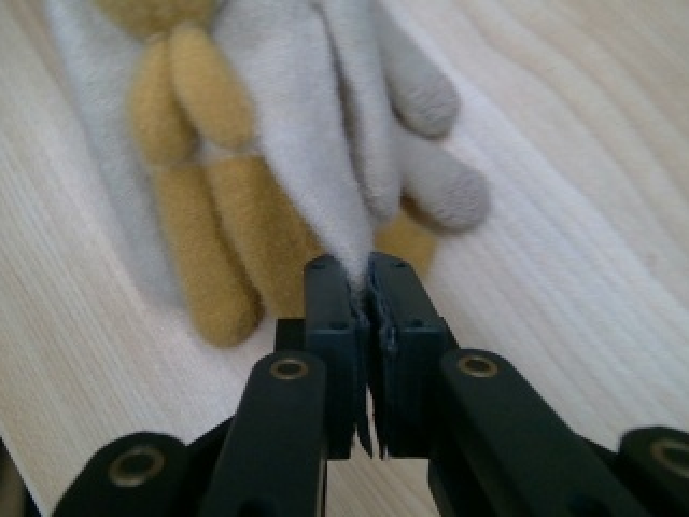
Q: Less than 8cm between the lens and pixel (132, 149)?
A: No.
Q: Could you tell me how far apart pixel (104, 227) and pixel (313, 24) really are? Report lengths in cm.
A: Approximately 10.2cm.
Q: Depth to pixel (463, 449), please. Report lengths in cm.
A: Approximately 6.3cm.
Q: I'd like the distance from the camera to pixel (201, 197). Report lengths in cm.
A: Approximately 13.2cm.
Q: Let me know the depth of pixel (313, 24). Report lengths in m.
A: Approximately 0.130m.
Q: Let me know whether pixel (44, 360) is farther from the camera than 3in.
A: Yes.
